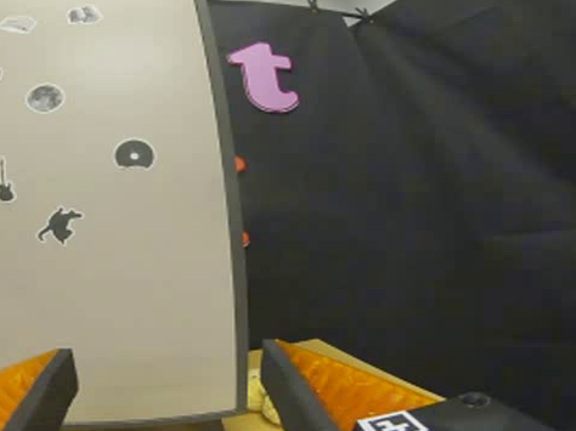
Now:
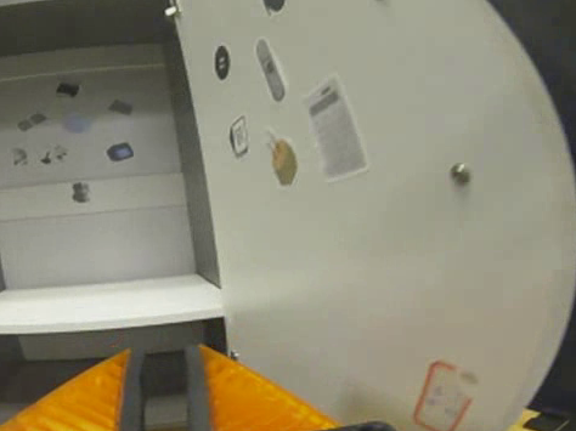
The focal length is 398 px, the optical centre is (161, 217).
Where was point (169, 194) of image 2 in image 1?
hidden
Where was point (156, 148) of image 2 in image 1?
hidden
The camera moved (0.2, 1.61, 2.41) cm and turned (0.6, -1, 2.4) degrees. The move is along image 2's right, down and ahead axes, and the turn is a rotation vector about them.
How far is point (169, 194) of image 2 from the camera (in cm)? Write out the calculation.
Match in image 1: hidden, so can't triangulate
Depth by eye: about 80.1 cm
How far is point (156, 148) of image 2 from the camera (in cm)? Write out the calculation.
Match in image 1: hidden, so can't triangulate
Depth by eye: about 80.0 cm
